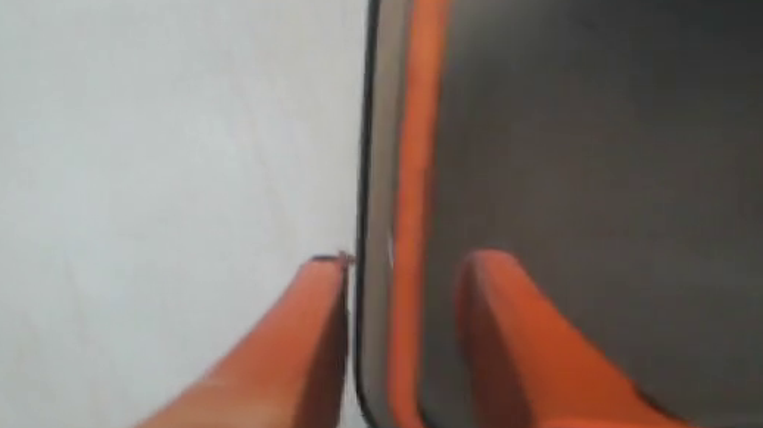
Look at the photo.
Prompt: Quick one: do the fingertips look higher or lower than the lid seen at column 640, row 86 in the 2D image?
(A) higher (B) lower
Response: B

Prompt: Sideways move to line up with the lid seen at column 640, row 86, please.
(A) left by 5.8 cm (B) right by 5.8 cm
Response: B

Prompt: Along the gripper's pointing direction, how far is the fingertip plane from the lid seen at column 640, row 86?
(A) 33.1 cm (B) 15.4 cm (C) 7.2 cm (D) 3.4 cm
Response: C

